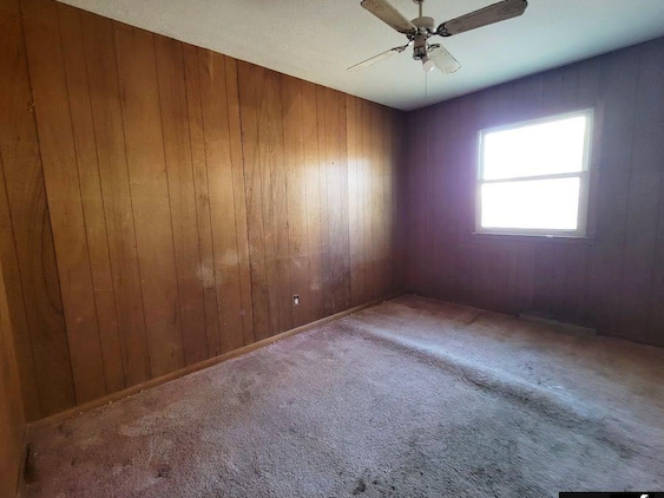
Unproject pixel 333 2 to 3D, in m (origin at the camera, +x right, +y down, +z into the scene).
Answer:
(0.01, -1.54, 1.85)

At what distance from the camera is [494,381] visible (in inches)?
84.3

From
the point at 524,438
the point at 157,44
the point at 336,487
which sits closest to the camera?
the point at 336,487

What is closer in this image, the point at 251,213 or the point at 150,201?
the point at 150,201

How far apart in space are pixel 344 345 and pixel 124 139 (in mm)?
2391

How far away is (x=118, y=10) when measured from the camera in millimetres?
1834

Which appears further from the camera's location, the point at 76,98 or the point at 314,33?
the point at 314,33

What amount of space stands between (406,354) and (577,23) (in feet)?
9.22

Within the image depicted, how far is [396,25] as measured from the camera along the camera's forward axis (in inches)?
65.4

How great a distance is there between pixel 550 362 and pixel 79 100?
3.82m

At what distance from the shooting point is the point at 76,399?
1.91 meters

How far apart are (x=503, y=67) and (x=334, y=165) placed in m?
1.86

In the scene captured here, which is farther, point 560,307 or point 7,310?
point 560,307

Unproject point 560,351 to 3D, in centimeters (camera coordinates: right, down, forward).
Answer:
(195, 87, 256)

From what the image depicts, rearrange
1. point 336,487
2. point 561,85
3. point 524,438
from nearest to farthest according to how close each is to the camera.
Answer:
point 336,487, point 524,438, point 561,85

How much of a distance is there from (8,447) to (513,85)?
4.66 m

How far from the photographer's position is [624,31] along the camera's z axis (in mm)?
2281

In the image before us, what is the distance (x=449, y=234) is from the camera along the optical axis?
12.7 ft

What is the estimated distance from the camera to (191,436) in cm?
170

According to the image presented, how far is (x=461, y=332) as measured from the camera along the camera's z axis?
301 cm

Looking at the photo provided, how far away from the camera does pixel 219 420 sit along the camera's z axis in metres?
1.82

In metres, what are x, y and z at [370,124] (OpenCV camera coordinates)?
(0.48, -1.56, 3.71)

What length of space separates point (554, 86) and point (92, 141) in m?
3.96
